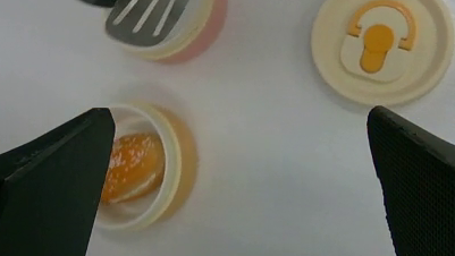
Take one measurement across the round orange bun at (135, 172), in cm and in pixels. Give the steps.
Actual size ≈ 6.3 cm
Opposite edges: (129, 200), (144, 133)
Size in the image = sqrt((144 - 129)^2 + (200 - 133)^2) = 69 px
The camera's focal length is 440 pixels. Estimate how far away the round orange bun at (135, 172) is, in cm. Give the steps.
Depth = focal length * actual size / size in the image = 440 * 6.3 / 69 = 40.2 cm
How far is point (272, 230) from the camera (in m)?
0.384
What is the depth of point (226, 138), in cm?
41.6
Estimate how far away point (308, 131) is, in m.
0.391
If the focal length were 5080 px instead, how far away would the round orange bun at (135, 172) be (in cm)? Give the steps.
Depth = focal length * actual size / size in the image = 5080 * 6.3 / 69 = 463.8 cm
